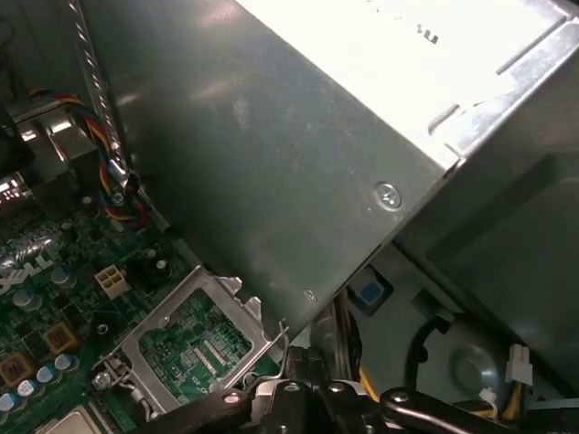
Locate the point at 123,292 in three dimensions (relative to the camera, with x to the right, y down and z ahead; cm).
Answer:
(-8.1, 3.7, 17.5)

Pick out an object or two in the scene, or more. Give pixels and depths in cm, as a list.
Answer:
- power supply (272, 163): 9.5 cm

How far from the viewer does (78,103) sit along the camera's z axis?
0.133 m

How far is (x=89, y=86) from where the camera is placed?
170 millimetres

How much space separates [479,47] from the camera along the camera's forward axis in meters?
0.078

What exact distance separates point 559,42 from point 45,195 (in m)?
0.205

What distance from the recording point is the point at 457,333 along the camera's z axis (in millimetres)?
209

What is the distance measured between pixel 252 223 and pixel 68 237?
117mm

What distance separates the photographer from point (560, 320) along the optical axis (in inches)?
6.74

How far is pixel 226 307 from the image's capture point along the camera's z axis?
17.3 centimetres

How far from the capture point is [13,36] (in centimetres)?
11.1

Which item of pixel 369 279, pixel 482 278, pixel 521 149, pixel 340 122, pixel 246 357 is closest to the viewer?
pixel 340 122

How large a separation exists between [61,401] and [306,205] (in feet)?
0.451

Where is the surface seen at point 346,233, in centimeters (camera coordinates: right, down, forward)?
(1.4, 0.4, 8.8)

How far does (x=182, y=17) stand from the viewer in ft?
0.289

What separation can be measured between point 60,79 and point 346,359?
0.184 m

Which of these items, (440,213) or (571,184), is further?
(440,213)

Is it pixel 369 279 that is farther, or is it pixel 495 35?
pixel 369 279
